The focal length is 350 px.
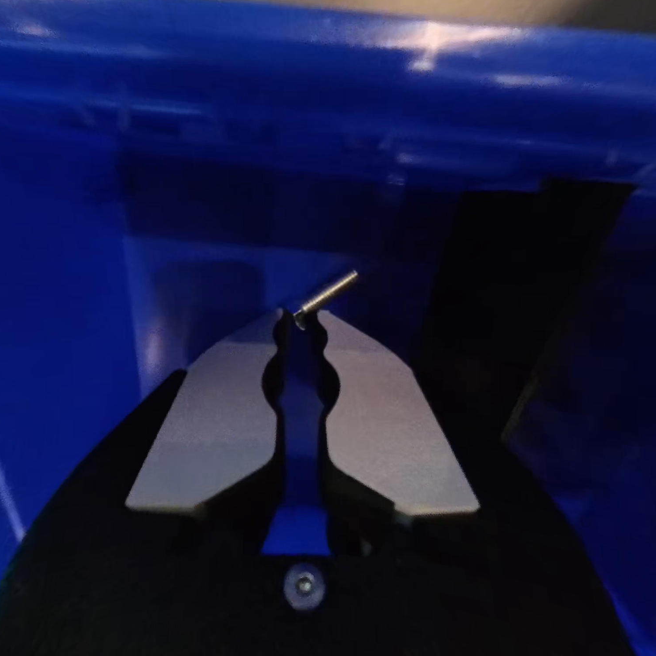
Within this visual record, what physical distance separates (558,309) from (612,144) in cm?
3.3

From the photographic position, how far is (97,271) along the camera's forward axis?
0.409 feet

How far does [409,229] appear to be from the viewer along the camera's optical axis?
0.15m

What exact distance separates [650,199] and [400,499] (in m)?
0.14

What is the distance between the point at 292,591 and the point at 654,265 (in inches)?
7.26

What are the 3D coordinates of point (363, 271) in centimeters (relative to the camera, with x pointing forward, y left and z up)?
(15.1, -1.4, 2.3)

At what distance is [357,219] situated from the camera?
0.14 m

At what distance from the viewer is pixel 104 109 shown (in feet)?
0.19

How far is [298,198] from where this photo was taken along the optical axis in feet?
0.45

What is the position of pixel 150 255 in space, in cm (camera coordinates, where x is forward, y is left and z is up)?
(14.5, 7.6, 3.0)

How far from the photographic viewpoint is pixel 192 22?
0.04 meters

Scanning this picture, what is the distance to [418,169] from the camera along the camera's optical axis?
0.344 feet

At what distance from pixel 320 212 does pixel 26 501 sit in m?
0.15

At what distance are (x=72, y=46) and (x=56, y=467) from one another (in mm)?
135

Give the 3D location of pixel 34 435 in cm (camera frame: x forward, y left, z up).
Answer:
(10.6, 9.6, -3.5)

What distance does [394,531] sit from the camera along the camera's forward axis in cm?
6.0

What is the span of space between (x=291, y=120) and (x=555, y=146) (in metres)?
0.04

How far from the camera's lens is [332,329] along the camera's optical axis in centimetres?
11.5
